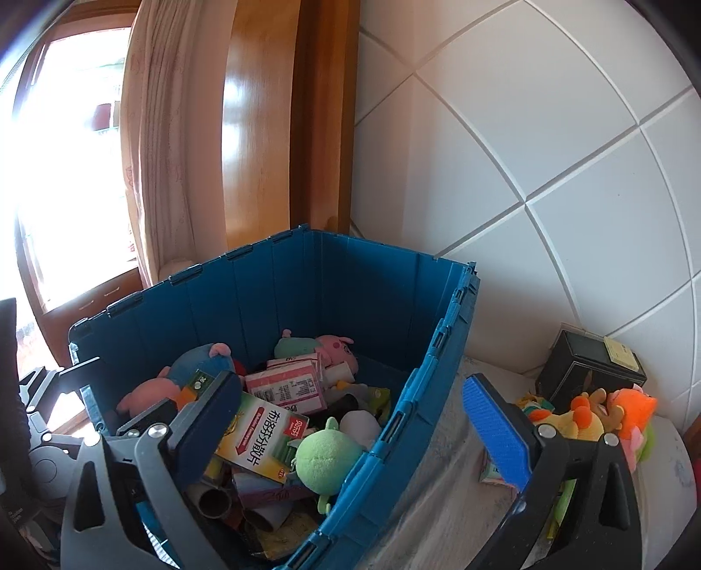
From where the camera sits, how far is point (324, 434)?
0.782 feet

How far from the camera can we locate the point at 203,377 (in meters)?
0.272

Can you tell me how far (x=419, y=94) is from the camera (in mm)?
510

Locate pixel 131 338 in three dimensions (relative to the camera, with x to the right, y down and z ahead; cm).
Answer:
(-32.7, 6.3, 30.1)

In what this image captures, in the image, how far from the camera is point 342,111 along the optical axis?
527 millimetres

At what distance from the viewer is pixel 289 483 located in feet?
0.700

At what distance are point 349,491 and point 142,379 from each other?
1.252 feet

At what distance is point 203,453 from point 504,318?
2.363 ft

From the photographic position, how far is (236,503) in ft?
0.741

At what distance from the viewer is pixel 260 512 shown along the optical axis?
0.688ft

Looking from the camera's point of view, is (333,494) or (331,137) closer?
(333,494)

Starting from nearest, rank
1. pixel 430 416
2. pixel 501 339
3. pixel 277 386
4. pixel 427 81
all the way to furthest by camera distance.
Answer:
1. pixel 430 416
2. pixel 277 386
3. pixel 427 81
4. pixel 501 339

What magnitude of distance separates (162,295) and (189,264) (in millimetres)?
986

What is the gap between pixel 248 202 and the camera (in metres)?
0.721

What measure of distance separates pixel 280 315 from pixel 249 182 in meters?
0.402

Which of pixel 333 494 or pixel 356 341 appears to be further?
pixel 356 341

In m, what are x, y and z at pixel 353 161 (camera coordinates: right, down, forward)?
(0.010, -0.372, 0.675)

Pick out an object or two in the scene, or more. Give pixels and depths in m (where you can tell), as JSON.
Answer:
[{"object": "curtain", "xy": [158, 154], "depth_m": 0.882}, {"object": "small packet", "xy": [491, 474], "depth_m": 0.352}, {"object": "green plush ball", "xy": [327, 456], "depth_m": 0.216}, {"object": "black box", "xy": [587, 368]}, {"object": "white tiled wall", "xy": [570, 176]}, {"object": "blue plastic crate", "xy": [307, 281], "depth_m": 0.660}]
